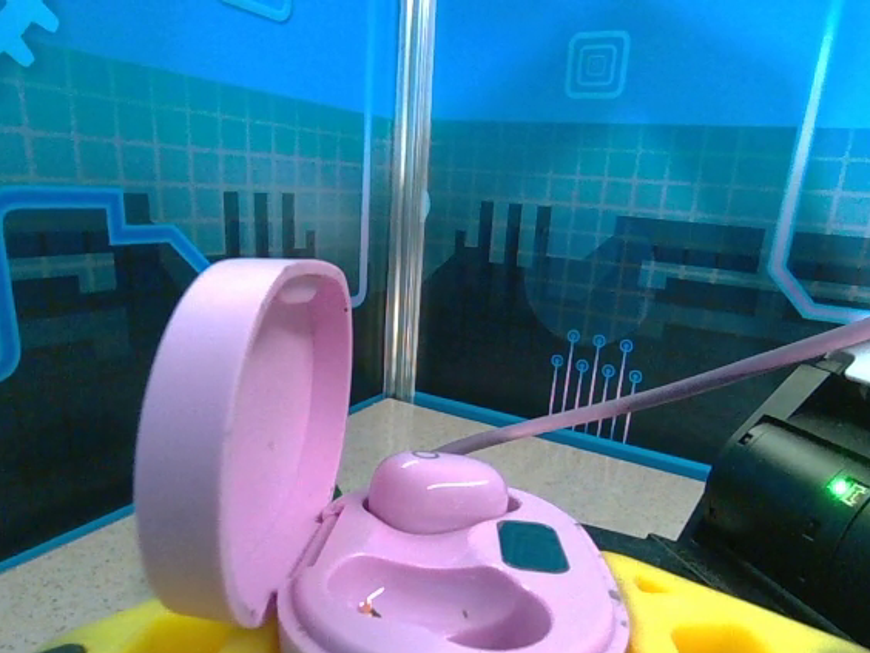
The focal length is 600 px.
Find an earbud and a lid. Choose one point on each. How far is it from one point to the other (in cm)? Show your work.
Earbud: at (421, 493), depth ≈ 8.2 cm
Lid: at (256, 417), depth ≈ 7.2 cm
Gap across the image ≈ 2.2 cm
Depth gap = 8.2 - 7.2 = 1.0 cm
Distance = √(gap across the image² + depth gap²) = √(2.2² + 1.0²) = 2.4 cm
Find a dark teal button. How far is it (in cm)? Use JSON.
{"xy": [528, 544], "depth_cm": 7.7}
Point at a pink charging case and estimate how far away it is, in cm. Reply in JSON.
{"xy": [449, 609], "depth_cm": 6.9}
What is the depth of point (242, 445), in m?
0.066
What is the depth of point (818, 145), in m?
0.649
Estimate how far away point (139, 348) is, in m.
0.586
